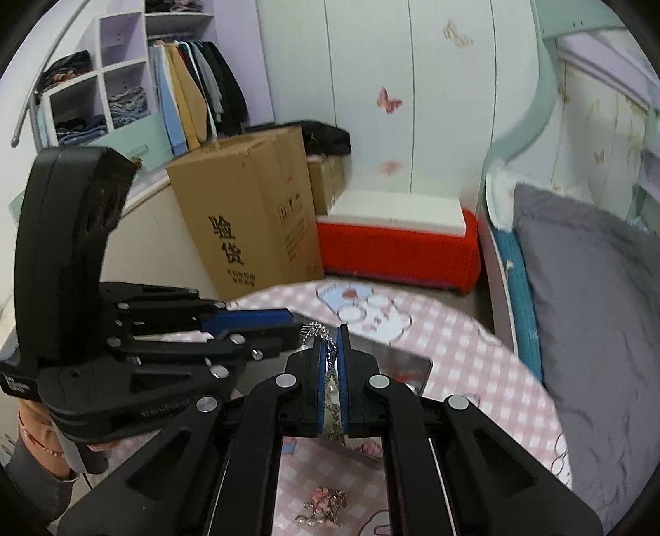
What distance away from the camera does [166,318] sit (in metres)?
0.12

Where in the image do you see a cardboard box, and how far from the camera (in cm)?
(252, 219), 79.3 cm

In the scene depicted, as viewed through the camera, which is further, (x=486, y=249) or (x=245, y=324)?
(x=486, y=249)

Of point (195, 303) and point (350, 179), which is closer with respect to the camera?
point (195, 303)

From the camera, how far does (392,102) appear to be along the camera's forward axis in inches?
39.26

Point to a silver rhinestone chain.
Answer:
(330, 371)

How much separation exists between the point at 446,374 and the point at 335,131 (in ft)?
3.49

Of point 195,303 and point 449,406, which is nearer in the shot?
point 449,406

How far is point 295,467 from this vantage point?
181mm

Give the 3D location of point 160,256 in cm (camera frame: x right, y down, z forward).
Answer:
(-67.0, -5.1, 86.0)

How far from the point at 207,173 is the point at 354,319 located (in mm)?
698

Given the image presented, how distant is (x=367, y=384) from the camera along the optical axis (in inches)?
3.08

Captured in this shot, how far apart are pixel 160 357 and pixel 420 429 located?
0.10 metres

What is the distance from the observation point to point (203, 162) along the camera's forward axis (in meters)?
0.69

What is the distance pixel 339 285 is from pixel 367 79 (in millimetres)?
1109

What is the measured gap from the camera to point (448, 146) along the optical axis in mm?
1047

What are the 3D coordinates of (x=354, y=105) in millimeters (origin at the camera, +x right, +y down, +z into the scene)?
(127, -803, 1068)

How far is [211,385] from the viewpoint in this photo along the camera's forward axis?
3.16 inches

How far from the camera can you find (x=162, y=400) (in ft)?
0.20
